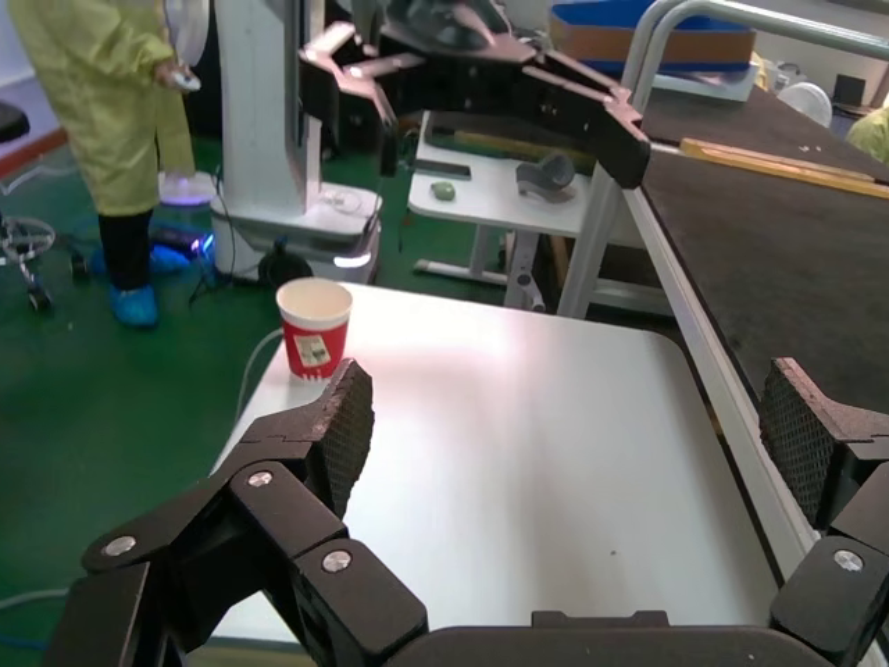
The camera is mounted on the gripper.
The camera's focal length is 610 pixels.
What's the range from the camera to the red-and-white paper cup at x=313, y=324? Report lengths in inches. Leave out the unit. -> 27.7
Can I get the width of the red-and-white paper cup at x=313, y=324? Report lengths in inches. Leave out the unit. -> 2.9
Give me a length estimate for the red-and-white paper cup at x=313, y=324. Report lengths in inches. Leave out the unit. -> 5.0
